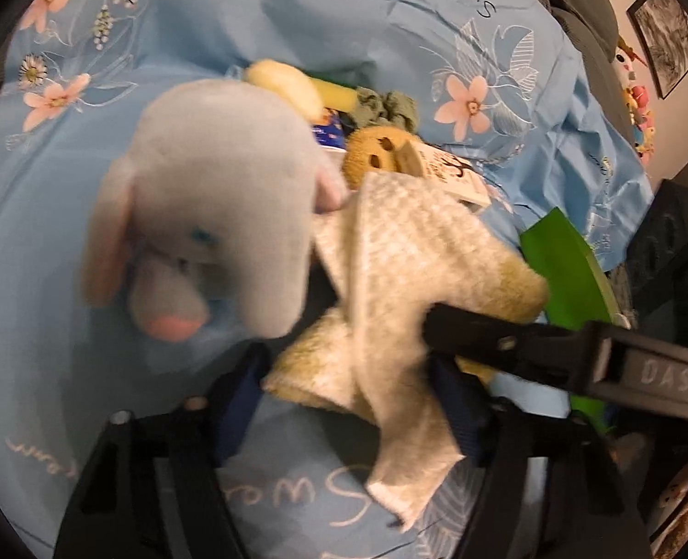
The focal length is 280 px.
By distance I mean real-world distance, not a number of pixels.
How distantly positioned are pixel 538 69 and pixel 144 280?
19.04 inches

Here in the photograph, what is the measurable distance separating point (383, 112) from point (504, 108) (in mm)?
176

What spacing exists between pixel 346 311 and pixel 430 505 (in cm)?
11.3

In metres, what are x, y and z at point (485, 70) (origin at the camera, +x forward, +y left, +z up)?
(0.247, -0.175, 0.261)

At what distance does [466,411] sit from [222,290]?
0.095 m

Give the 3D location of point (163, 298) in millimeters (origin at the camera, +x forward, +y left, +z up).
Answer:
(81, 61, -7)

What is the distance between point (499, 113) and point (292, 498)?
434 mm

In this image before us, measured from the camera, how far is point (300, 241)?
0.076 m

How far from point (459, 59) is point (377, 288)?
1.037 ft

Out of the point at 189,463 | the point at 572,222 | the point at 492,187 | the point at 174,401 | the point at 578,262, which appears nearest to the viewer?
the point at 189,463

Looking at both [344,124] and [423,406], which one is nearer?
[423,406]

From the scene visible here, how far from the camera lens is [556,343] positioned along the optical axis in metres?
0.060

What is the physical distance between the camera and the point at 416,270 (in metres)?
0.120

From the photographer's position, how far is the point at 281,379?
10.0cm

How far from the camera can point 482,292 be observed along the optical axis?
118 mm

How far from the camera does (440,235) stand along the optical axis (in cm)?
12.4

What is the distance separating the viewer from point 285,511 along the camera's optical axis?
0.281 feet

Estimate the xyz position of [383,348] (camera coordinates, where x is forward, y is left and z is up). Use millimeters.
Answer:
(110, -16, -28)

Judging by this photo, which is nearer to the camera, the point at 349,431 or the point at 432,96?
the point at 349,431

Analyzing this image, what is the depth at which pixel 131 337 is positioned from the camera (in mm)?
95

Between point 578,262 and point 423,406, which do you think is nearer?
point 423,406

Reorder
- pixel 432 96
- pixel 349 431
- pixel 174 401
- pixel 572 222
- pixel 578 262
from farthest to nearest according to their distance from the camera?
1. pixel 572 222
2. pixel 432 96
3. pixel 578 262
4. pixel 349 431
5. pixel 174 401

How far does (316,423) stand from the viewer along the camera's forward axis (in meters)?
0.114
